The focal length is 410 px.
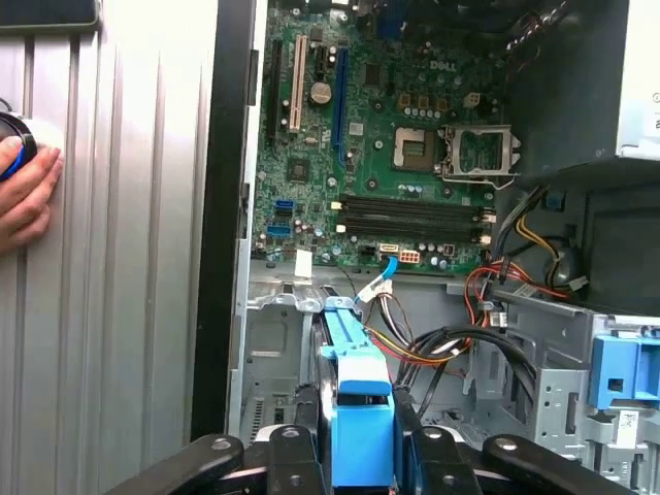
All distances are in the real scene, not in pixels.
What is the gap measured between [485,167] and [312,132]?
0.174m

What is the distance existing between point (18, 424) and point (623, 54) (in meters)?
0.598

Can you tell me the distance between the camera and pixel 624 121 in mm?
272

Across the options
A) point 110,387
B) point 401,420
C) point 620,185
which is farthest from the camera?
point 110,387

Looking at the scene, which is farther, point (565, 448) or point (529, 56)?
point (529, 56)

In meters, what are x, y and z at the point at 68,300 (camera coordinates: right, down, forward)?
(-0.255, 0.047, 0.394)

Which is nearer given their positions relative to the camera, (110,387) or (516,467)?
(516,467)

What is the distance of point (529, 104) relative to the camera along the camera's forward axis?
378 millimetres

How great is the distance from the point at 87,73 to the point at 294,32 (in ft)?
0.663

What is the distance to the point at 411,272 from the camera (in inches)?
16.37

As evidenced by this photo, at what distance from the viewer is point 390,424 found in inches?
5.30

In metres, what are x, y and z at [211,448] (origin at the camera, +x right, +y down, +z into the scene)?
(-0.030, 0.049, 0.102)

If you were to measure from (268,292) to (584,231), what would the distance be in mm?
348

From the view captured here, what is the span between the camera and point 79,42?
384 millimetres

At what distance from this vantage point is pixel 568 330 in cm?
29.5

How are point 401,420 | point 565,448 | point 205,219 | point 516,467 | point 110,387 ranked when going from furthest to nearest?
1. point 110,387
2. point 565,448
3. point 205,219
4. point 401,420
5. point 516,467

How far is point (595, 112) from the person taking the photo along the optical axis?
0.293 meters

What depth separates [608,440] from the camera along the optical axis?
27.2 centimetres

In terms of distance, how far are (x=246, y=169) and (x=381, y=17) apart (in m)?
0.244

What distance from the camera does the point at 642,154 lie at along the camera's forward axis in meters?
0.274

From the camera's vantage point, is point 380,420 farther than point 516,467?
Yes

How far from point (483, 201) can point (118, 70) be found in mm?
381

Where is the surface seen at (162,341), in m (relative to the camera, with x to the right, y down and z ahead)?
(-0.167, 0.089, 0.405)
